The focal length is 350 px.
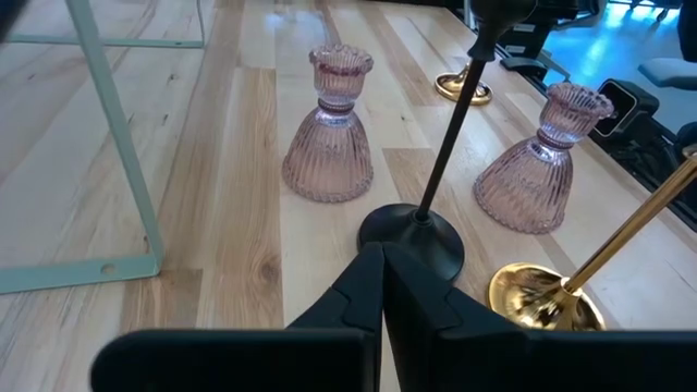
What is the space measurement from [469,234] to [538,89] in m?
0.298

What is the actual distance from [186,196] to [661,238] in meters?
0.358

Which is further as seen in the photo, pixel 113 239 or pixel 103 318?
pixel 113 239

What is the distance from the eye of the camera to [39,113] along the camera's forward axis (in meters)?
0.290

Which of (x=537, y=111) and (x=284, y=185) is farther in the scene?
(x=537, y=111)

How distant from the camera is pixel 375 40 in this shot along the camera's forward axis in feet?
1.628

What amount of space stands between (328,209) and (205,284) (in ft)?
0.308

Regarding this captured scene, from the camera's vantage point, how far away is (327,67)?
0.208m

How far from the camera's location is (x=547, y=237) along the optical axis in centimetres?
25.8

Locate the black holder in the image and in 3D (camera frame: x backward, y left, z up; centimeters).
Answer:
(414, 233), at (-22.2, -4.0, -2.2)

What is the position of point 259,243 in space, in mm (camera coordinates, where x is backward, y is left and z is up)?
(-223, 59, -28)

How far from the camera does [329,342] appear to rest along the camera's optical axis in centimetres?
3.5

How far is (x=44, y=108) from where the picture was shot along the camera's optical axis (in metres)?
0.295

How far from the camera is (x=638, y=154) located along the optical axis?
1.101ft

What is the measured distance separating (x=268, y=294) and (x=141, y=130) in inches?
7.59

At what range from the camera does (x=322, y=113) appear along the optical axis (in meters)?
0.237

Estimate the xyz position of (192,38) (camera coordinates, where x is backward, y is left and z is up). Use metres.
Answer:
(-0.431, 0.196, 0.198)

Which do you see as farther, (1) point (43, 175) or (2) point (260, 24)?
(2) point (260, 24)
